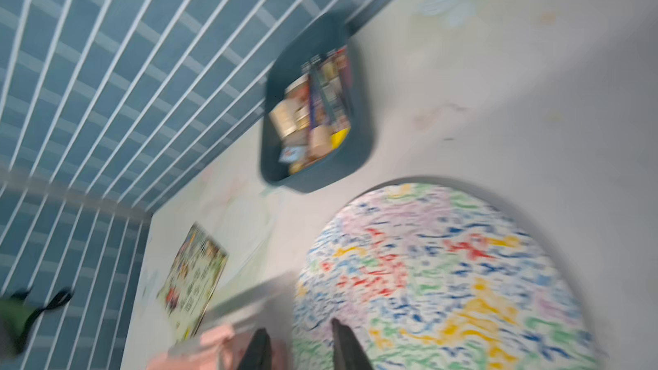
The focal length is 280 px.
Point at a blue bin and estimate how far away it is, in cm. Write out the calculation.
Position in the image: (326, 36)
Edge pixels: (313, 190), (326, 14)
Span in pixels = sqrt((326 - 313)^2 + (190 - 14)^2) = 176 px
Actual span ≈ 25.8 cm
Depth = focal length * actual span / span in pixels = 280 * 25.8 / 176 = 41.0 cm
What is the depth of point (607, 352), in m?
0.17
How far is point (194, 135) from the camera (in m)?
0.65
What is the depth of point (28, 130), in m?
0.59
